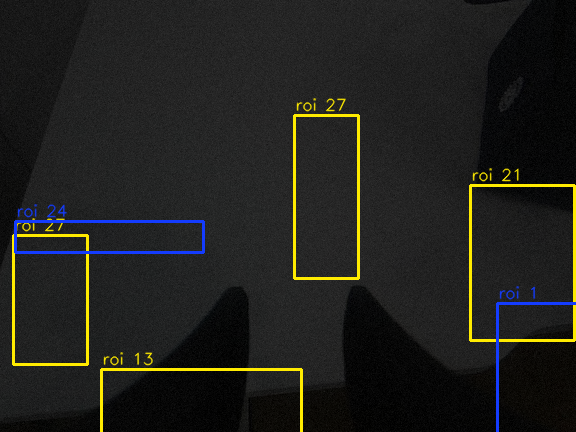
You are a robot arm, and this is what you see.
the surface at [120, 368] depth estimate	36.1 centimetres
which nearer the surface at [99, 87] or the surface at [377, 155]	the surface at [377, 155]
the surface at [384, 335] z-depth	9.2 centimetres
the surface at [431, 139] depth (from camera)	49.6 centimetres
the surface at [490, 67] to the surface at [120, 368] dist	51.3 centimetres
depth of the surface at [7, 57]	54.3 centimetres
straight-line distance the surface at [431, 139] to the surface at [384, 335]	43.9 centimetres
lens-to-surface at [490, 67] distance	53.9 centimetres
